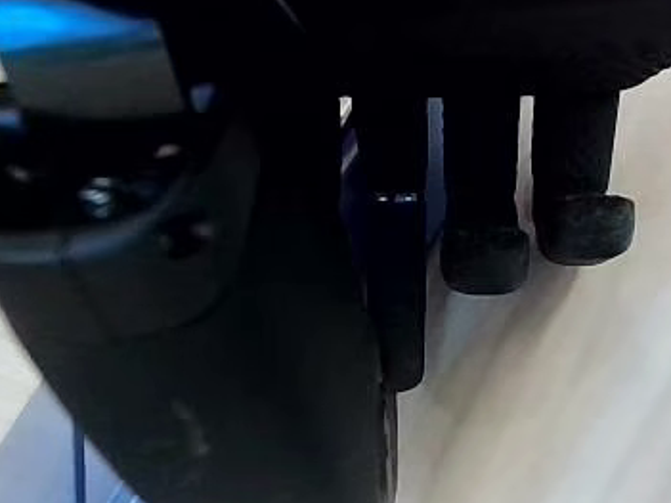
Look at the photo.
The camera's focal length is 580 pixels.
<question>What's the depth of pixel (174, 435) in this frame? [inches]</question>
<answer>roughly 2.7 in</answer>
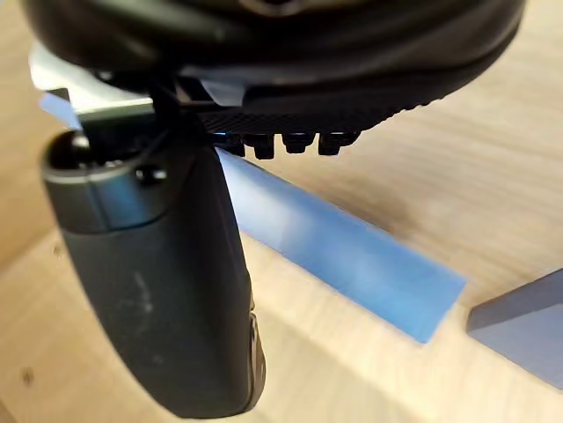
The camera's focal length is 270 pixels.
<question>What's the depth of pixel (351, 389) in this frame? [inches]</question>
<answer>roughly 10.2 in</answer>
